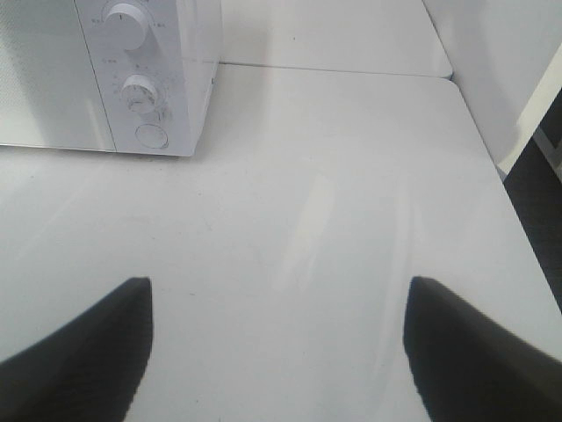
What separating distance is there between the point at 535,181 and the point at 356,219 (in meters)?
1.366

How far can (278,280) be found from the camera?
44.1cm

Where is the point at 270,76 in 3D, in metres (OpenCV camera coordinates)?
(-0.017, -0.186, 0.700)

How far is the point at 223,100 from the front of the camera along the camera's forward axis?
650 millimetres

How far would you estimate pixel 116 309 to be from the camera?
0.313 ft

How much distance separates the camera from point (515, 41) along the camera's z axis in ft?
1.861

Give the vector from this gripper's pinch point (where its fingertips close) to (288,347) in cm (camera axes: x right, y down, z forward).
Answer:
(0.6, 10.6, 27.3)

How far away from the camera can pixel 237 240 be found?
1.554 ft

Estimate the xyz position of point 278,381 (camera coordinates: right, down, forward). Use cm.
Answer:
(-0.2, 15.8, 37.3)

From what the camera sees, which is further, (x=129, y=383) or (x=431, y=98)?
(x=431, y=98)

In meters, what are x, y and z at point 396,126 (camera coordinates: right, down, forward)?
(0.166, -0.098, 0.634)

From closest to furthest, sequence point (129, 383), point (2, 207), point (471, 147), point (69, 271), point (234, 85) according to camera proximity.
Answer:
1. point (129, 383)
2. point (69, 271)
3. point (2, 207)
4. point (471, 147)
5. point (234, 85)

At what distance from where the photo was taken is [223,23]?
0.806 metres

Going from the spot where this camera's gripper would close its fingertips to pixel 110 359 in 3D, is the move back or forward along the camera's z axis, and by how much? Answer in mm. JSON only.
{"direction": "back", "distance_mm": 29}

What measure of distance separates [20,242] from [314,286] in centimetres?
30.7

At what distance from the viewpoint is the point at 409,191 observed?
0.541 m

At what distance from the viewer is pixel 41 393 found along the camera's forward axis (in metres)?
0.066

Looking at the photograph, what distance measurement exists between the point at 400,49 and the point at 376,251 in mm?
450

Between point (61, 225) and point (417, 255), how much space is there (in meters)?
0.384

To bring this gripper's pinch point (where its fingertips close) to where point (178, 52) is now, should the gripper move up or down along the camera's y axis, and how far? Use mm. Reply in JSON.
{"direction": "up", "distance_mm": 170}

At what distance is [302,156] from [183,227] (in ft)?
0.610

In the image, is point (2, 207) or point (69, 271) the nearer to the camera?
point (69, 271)

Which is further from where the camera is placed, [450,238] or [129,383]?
[450,238]

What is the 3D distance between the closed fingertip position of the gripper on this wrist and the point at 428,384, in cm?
4.1

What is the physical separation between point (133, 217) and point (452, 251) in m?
0.352

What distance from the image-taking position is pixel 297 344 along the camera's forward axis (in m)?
0.396

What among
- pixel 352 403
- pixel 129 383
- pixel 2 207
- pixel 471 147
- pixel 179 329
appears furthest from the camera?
pixel 471 147
